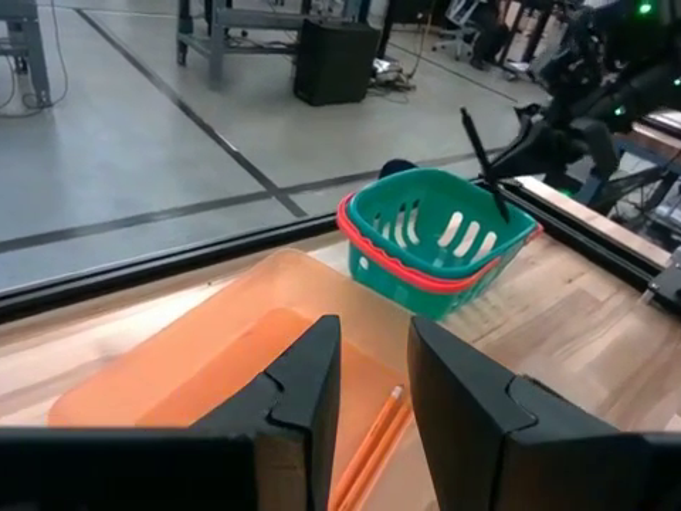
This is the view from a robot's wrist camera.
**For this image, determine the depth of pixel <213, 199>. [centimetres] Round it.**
About 226 centimetres

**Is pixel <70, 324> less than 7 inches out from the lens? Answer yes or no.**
No

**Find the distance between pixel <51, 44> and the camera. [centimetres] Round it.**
About 363 centimetres

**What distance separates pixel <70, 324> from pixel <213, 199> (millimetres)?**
About 1926 millimetres

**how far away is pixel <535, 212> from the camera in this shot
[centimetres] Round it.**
About 76 centimetres

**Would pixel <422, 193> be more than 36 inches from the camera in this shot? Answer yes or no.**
No

